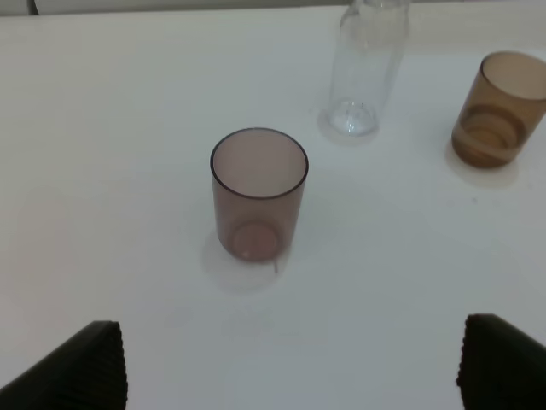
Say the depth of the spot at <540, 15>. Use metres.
about 0.683m
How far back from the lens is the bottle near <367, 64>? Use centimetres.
about 44.8cm
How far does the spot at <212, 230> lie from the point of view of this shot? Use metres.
about 0.419m
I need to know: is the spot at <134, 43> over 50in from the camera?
no
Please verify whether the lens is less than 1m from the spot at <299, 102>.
yes
